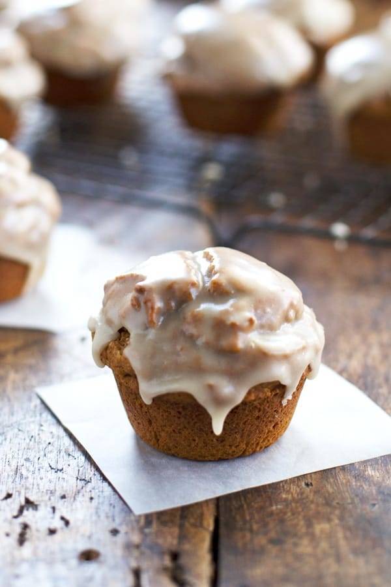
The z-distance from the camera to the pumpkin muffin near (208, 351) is 42 cm.
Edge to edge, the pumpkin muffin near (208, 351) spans 7 cm.
